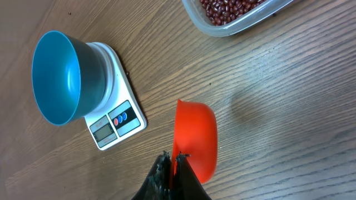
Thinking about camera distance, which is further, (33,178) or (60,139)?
(33,178)

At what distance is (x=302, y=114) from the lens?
222 mm

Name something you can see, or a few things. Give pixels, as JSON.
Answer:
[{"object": "orange-red scoop", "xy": [195, 139]}]

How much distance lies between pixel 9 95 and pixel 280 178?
0.917 meters

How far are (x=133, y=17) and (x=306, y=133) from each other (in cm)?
34.1

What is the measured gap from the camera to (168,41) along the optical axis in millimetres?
314

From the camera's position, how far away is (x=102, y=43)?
368mm

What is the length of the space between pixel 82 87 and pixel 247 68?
0.249 m

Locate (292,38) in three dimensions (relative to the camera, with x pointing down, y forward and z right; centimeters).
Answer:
(-7.6, 22.2, 14.4)

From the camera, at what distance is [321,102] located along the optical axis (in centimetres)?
21.2

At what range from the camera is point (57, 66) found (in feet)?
1.239

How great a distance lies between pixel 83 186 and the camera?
47.2 centimetres

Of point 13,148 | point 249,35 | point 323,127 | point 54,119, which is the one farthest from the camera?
point 13,148

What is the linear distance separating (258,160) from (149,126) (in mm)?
194

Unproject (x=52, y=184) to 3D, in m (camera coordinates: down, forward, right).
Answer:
(0.267, 0.557, -0.386)

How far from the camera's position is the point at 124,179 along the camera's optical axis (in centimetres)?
39.0

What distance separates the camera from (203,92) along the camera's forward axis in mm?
286

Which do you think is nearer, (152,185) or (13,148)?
(152,185)
